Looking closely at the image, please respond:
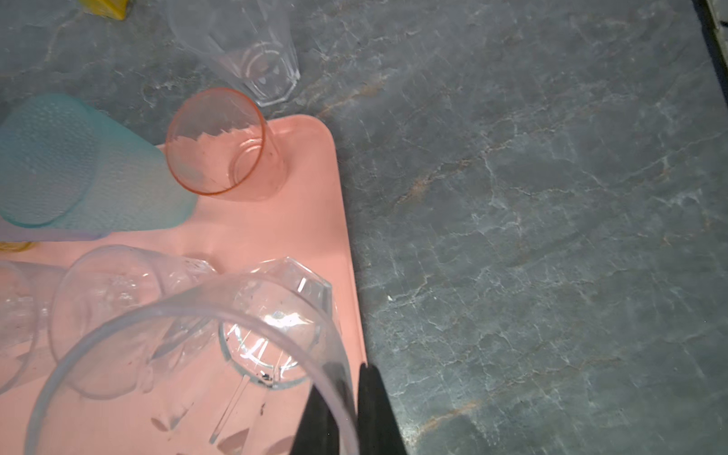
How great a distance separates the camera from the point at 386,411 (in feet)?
0.250

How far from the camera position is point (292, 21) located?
11.60 inches

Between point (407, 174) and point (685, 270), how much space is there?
0.724 ft

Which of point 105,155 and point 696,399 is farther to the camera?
point 696,399

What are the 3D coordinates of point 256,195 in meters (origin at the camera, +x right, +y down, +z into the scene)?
(-0.089, -0.025, 0.245)

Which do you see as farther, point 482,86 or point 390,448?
point 482,86

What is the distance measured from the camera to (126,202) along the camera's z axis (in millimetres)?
198

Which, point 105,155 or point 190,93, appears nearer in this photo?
point 105,155

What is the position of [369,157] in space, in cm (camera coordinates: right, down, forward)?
(0.4, -6.0, 27.6)

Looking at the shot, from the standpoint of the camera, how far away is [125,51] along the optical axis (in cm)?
30.6

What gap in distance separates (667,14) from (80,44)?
582mm

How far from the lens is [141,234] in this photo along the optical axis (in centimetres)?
28.2

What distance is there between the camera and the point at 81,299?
0.200 m

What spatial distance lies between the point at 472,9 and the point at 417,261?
0.228 m

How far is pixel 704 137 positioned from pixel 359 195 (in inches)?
11.05

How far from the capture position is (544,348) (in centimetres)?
25.3

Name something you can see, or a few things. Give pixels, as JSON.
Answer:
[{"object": "tilted eighth tumbler", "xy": [272, 329]}]

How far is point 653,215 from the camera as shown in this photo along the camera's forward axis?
25.6 cm
